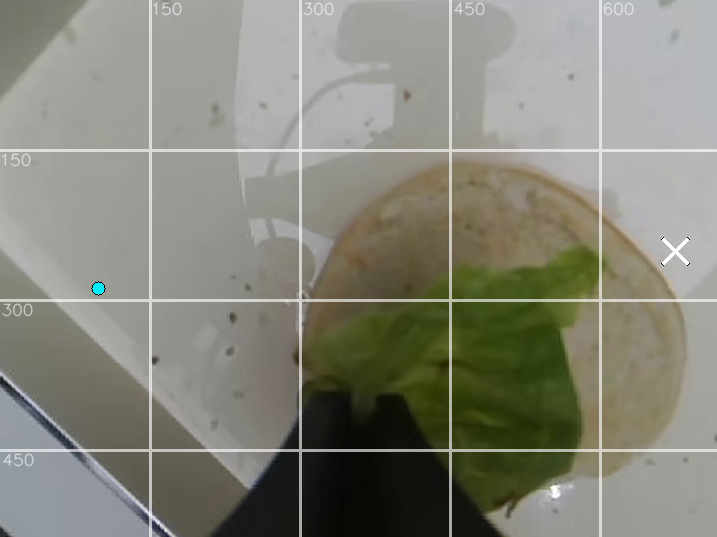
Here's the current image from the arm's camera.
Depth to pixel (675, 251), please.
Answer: Approx. 17.8 cm
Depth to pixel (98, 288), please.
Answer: Approx. 19.6 cm
